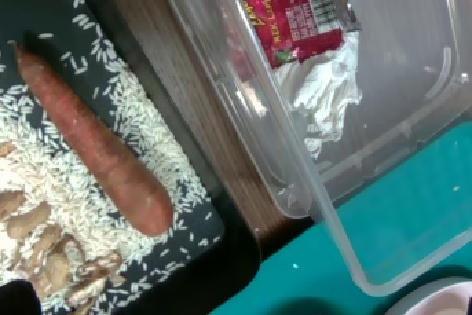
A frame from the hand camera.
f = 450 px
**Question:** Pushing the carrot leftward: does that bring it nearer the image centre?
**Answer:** no

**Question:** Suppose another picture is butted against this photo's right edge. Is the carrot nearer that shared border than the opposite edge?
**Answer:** no

